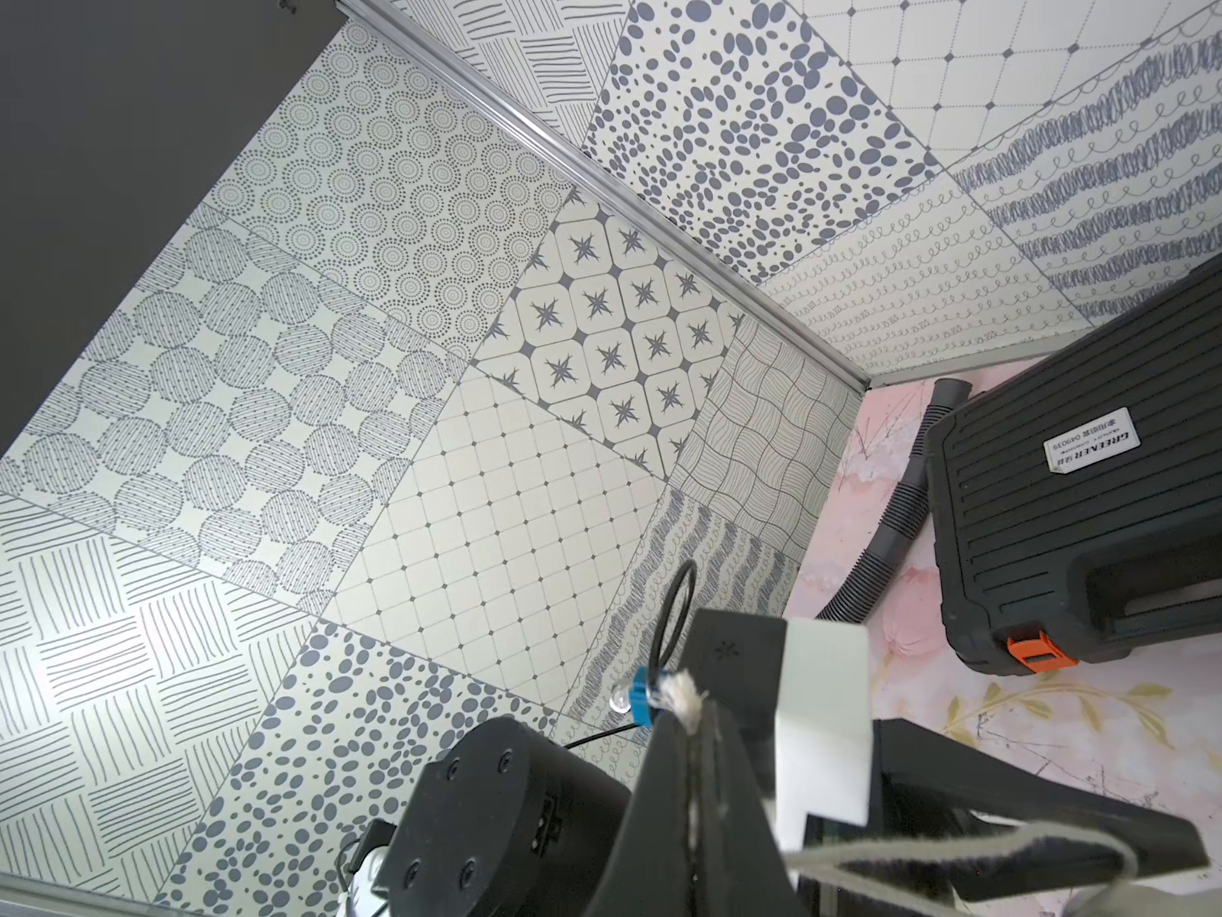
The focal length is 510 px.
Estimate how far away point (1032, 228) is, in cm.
54.2
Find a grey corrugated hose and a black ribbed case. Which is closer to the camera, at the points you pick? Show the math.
Grey corrugated hose: pixel (891, 548), depth ≈ 66.9 cm
Black ribbed case: pixel (1193, 475), depth ≈ 38.5 cm
Comparison: 38.5 < 66.9
Closer: black ribbed case
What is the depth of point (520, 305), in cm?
75.8
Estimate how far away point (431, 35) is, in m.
0.705
